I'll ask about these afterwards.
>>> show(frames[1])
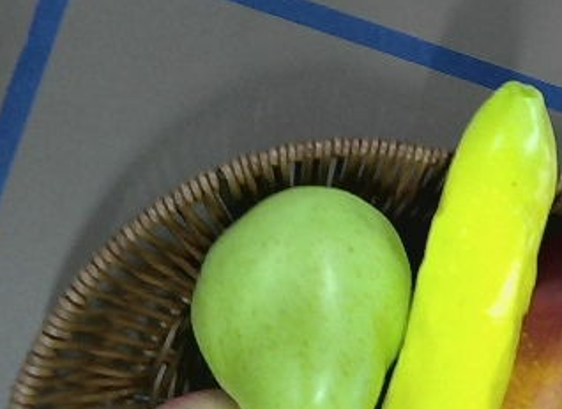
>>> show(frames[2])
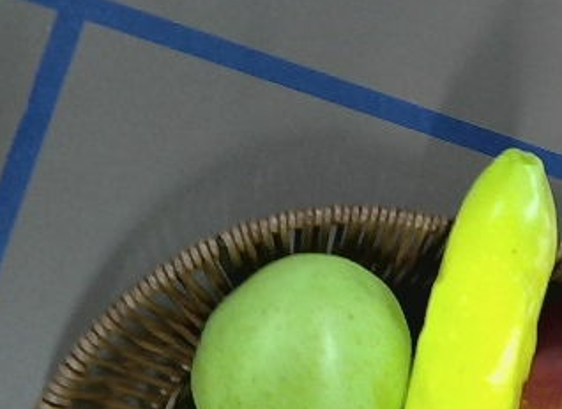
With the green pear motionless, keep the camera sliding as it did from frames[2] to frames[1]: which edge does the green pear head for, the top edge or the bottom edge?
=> the top edge
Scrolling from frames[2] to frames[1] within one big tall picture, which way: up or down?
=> down
